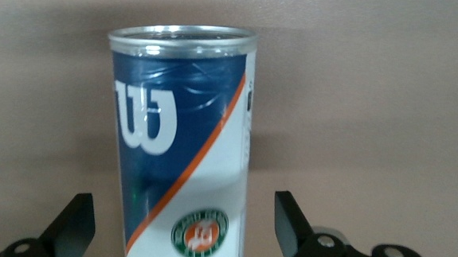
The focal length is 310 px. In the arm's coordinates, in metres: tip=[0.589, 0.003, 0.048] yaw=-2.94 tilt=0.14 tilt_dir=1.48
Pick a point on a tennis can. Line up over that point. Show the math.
Tennis can: at (184, 156)
Going straight down, the gripper lands at: (184, 197)
Gap right in the image ≈ 0.003 m
Gap up in the image ≈ 0.041 m
Image right, in the arm's axes = (cos(yaw), sin(yaw)) = (cos(-2.94), sin(-2.94)) = (-0.980, -0.200)
Image up, in the arm's axes = (-sin(yaw), cos(yaw)) = (0.200, -0.980)
Move = gap right × image right + gap up × image up = 0.003 × (-0.980, -0.200) + 0.041 × (0.200, -0.980) = (0.005, -0.041) m
Goal = tip + move = (0.589, 0.003) + (0.005, -0.041) = (0.594, -0.038) m
Distance to move = √(0.005² + (-0.041)²) = 0.041 m
Already lined up (within 0.02 m)? 0.041 ≥ 0.02, so no
